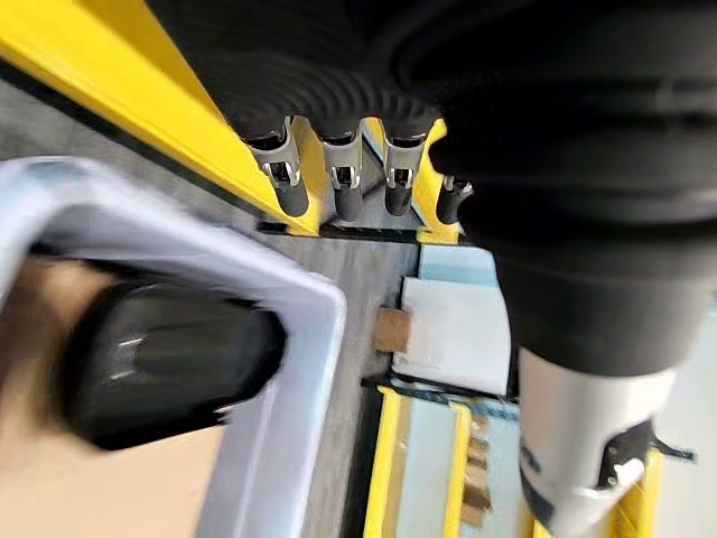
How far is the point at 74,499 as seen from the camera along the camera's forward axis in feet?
0.855

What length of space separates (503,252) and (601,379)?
0.082ft

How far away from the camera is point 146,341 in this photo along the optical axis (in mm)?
279

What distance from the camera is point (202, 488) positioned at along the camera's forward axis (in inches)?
15.13

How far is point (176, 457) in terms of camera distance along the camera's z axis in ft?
1.123

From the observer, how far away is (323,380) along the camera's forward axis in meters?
0.492

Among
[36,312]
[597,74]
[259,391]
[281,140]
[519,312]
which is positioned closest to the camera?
[597,74]

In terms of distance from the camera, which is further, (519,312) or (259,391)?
(259,391)

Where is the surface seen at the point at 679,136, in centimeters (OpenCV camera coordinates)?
(3.8, -1.9, 4.2)

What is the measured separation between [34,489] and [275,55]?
32.4 cm

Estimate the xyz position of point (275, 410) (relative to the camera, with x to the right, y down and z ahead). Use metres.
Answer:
(-0.128, 0.171, 0.494)

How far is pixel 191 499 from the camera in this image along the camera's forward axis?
0.373m

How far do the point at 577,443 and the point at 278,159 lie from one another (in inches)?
4.81

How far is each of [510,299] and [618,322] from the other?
17 mm

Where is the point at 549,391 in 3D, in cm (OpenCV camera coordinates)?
(3.3, 1.8, 6.3)

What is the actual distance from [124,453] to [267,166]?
291mm

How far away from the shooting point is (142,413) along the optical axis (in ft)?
0.938

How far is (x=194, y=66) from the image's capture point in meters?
0.073

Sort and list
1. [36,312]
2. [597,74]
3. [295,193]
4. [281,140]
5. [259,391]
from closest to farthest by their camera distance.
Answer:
1. [597,74]
2. [281,140]
3. [295,193]
4. [36,312]
5. [259,391]

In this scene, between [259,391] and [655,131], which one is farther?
[259,391]

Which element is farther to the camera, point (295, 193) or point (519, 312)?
point (295, 193)

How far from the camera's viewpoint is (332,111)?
80mm

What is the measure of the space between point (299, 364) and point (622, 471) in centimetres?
46.5
